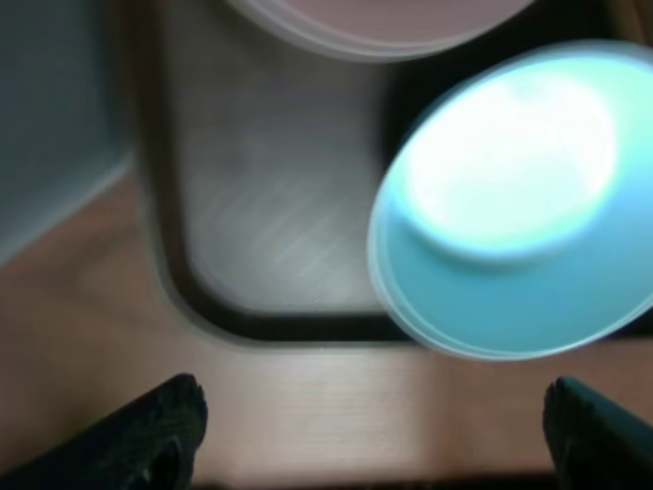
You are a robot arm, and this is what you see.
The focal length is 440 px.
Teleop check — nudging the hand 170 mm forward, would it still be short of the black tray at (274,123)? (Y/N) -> N
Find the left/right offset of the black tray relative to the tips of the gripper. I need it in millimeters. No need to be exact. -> left: 37 mm
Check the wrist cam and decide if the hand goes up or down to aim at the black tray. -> up
